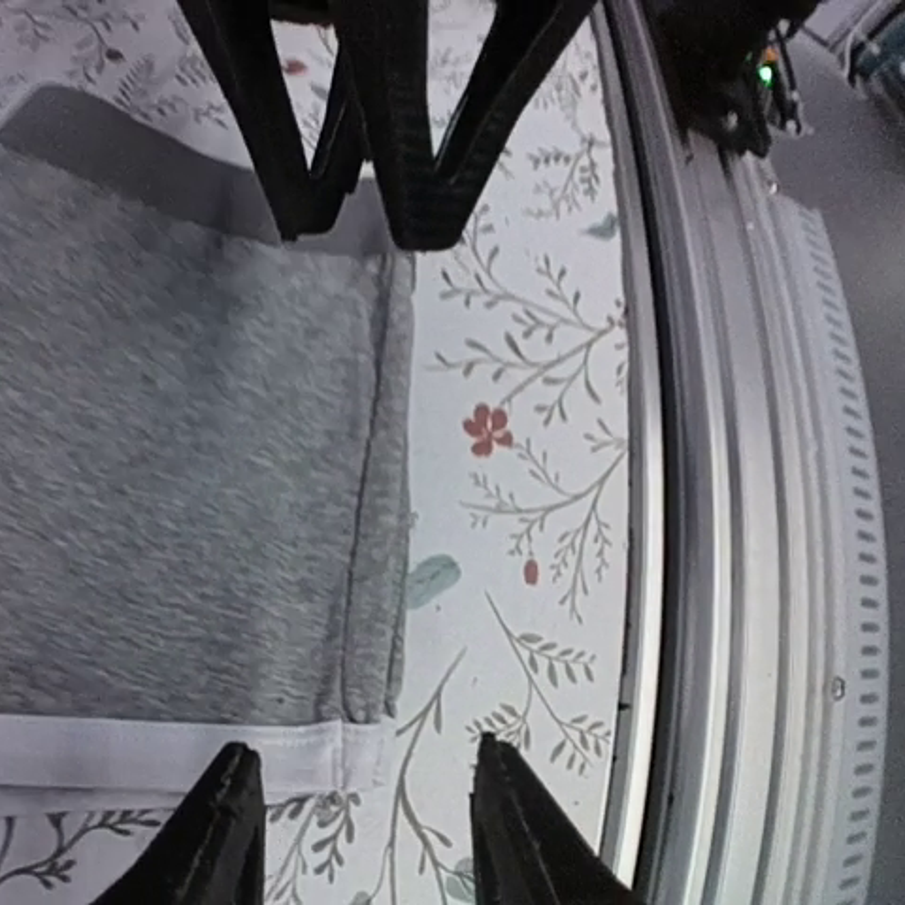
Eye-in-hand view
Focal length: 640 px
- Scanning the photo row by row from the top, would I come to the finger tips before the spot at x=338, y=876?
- yes
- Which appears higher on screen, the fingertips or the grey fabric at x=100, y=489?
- the grey fabric at x=100, y=489
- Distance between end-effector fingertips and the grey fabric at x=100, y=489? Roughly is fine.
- 11 centimeters
